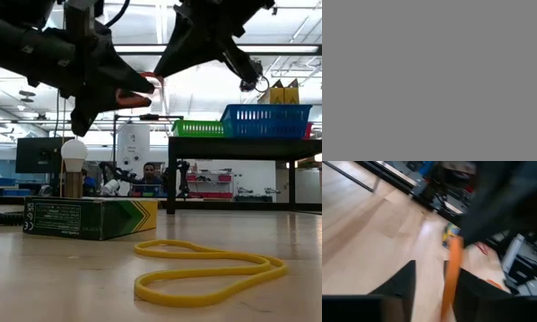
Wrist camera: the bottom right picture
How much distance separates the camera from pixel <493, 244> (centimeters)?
Approx. 61.0 centimeters.
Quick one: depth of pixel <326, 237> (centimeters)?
Approx. 24.0 centimeters.
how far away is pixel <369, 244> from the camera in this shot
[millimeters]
Approx. 283 millimeters.
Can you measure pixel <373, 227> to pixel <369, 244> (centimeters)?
Approx. 5.6 centimeters.
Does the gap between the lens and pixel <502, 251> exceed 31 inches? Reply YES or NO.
NO.
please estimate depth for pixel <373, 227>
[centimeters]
Approx. 32.3 centimeters.
